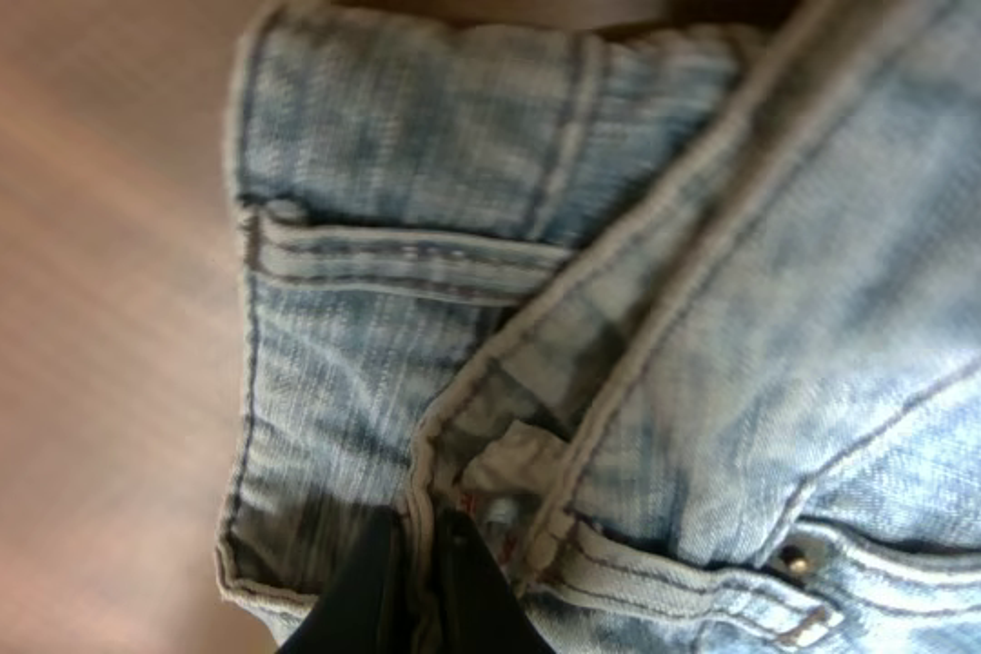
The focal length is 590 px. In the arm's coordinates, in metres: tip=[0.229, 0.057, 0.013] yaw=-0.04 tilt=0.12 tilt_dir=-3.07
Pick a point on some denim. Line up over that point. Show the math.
Denim: pixel (622, 260)
Where the gripper would land: (426, 466)
Gap right in the picture ~ 0.029 m
Gap up in the picture ~ 0.041 m
Picture right, in the arm's axes = (cos(yaw), sin(yaw)) = (cos(-0.04), sin(-0.04)) = (0.999, -0.040)
Picture up, in the arm's axes = (-sin(yaw), cos(yaw)) = (0.040, 0.999)
Move = gap right * picture right + gap up * picture up = 0.029 * (0.999, -0.040) + 0.041 * (0.040, 0.999) = (0.031, 0.040) m
New position = tip + move = (0.229, 0.057) + (0.031, 0.040) = (0.260, 0.097) m
Length of the move = sqrt(0.031**2 + 0.040**2) = 0.051 m
Lined up before moving (within 0.02 m)? 0.051 >= 0.02, so no
